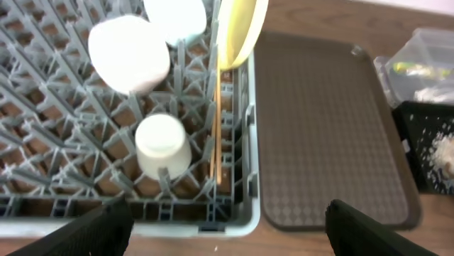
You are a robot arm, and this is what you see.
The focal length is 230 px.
### Do I correct left or right to get aligned with the cup @ (163, 146)?
Left.

### Depth to the cup @ (163, 146), please.
10.4 inches.

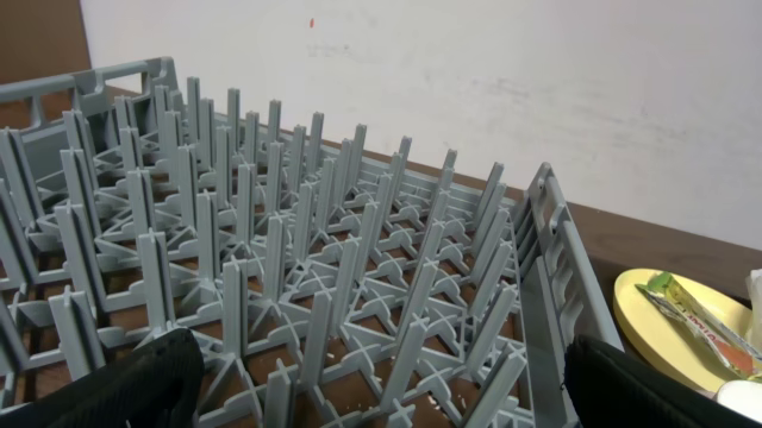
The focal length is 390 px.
### Do I correct left or right to get aligned with the yellow plate @ (675, 351)?
Right.

### Depth to the yellow plate @ (675, 351), please.
14.0 inches.

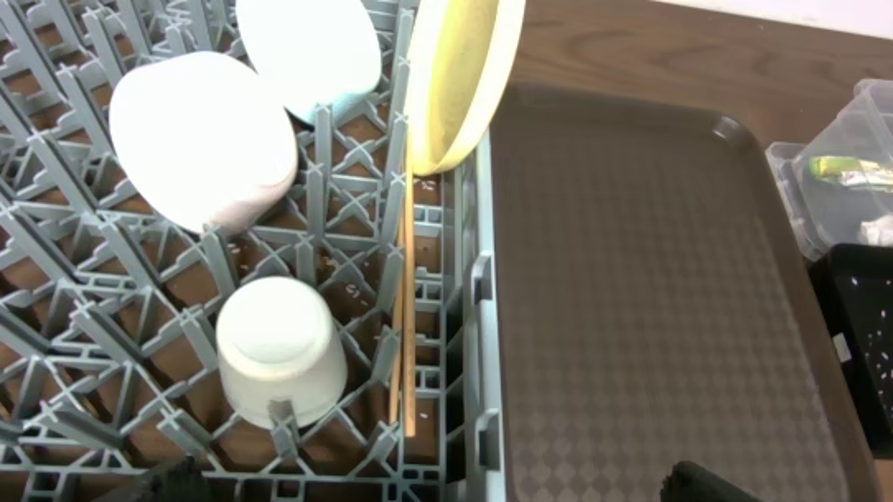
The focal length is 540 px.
### Do I correct left or right to get aligned with the yellow plate @ (462, 32)?
Right.

### Depth to the yellow plate @ (462, 32), please.
15.4 inches.

